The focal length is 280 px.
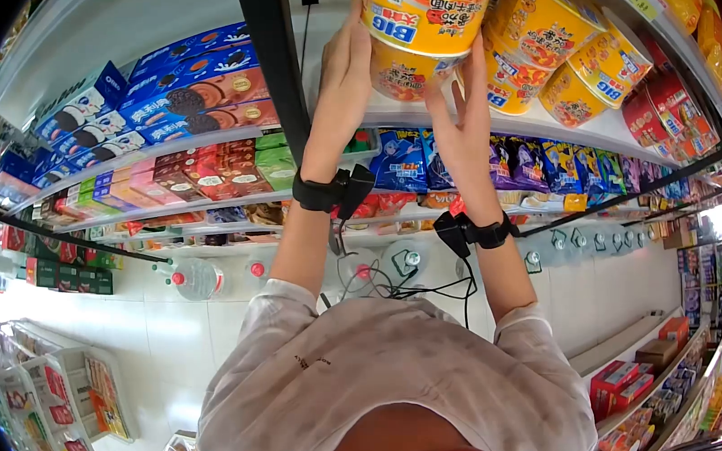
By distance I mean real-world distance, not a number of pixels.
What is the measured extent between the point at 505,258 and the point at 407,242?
35.54 inches

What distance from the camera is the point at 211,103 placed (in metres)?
0.267

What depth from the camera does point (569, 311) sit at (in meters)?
1.598

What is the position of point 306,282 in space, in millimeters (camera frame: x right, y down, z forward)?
(-76, 79, 375)

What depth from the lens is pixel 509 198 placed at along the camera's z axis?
90.0 cm

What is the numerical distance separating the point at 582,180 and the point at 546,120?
1.368 feet

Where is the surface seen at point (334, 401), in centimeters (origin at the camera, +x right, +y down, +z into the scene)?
(-2.6, 15.6, 21.2)

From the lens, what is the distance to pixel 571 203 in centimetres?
94.7

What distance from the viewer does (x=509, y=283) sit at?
346 mm

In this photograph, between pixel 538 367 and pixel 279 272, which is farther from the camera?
pixel 279 272

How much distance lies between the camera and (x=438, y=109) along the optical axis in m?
0.271

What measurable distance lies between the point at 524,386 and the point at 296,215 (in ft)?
1.061

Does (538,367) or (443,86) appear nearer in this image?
(538,367)

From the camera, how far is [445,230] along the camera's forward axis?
33.9cm

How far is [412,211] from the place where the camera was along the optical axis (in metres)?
0.888

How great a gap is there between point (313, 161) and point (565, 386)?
0.356 meters

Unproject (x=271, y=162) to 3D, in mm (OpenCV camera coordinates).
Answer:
(-165, -116, 485)

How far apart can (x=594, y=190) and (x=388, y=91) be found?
743 mm

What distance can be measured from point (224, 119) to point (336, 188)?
6.92 inches

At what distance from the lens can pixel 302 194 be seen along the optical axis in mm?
306
